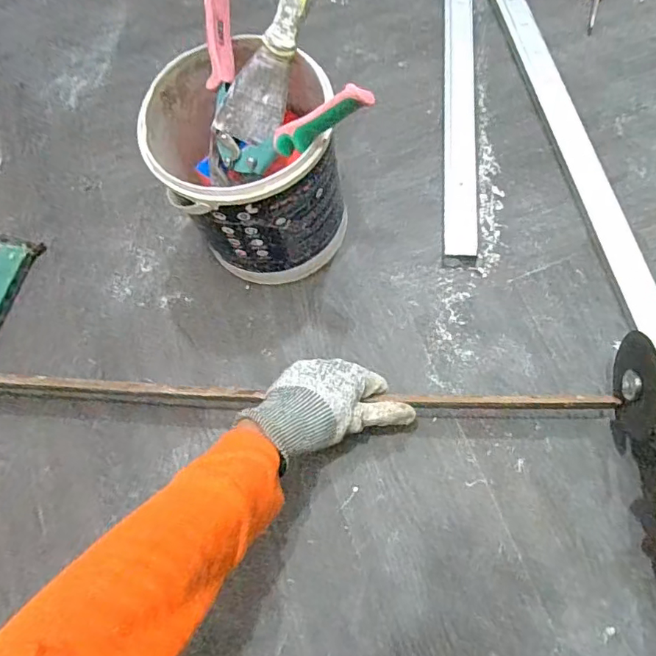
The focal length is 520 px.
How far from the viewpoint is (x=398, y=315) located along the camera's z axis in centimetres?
60.6

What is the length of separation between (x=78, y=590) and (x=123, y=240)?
1.567 feet

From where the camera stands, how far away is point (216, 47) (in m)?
0.500

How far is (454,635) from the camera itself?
1.601ft

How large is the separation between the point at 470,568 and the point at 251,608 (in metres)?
0.225

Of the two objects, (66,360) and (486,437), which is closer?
(486,437)

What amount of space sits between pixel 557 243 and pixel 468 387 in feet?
0.693

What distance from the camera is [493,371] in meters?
0.573

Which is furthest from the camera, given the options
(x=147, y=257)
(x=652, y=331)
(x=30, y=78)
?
(x=30, y=78)

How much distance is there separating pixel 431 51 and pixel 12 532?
0.786 metres

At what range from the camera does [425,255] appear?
0.622m

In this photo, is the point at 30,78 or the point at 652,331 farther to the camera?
the point at 30,78

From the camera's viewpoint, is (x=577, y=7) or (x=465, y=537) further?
(x=577, y=7)

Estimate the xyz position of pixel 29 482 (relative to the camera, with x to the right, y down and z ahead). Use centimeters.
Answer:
(-32.5, 17.0, 59.5)

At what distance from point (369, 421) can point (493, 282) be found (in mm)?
236

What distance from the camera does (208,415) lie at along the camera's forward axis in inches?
23.21

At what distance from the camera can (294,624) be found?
20.19 inches

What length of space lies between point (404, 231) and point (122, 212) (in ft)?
1.172

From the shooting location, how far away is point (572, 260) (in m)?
0.598

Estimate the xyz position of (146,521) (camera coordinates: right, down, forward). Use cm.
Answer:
(-11.6, 12.5, 34.2)

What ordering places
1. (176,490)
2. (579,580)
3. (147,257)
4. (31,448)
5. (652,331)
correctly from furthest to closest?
(147,257)
(31,448)
(652,331)
(579,580)
(176,490)

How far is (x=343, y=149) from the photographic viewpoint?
2.218 ft

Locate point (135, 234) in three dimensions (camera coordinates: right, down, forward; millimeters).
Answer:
(-238, -116, 678)
